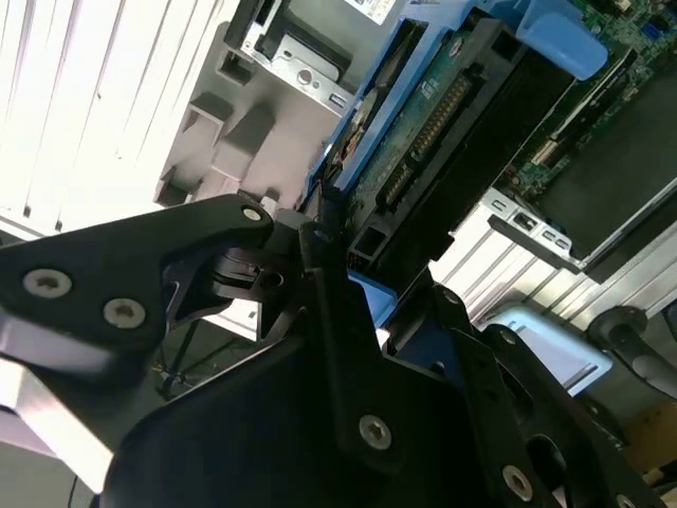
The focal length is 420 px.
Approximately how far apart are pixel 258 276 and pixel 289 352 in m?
0.035

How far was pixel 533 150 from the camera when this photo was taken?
1.298 ft

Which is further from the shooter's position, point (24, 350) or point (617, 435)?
point (617, 435)

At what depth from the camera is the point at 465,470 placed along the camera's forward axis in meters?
0.074

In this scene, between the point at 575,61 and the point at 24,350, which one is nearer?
the point at 24,350

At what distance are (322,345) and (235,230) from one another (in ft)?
0.128

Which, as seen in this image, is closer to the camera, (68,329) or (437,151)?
(68,329)

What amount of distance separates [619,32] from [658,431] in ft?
6.864

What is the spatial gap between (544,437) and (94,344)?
9.7cm

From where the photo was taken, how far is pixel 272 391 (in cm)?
7.4

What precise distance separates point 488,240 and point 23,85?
0.570 metres

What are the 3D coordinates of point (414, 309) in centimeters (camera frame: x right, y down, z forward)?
(2.4, 1.8, 13.1)

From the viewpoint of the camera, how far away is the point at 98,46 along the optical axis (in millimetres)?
429

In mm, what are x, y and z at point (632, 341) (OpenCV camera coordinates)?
(414, 127, 581)

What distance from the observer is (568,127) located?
0.380m

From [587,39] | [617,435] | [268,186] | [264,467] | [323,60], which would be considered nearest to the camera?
[264,467]

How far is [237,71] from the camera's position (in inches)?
16.10

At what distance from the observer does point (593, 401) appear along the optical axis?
1904 millimetres

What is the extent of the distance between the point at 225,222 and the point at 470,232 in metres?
0.478

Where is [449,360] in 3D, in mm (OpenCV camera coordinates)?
(27, 26, 100)

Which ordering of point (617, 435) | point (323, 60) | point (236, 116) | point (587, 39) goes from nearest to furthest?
point (587, 39) → point (323, 60) → point (236, 116) → point (617, 435)

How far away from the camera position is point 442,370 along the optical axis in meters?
0.100

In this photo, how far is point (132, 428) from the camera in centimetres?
6.5
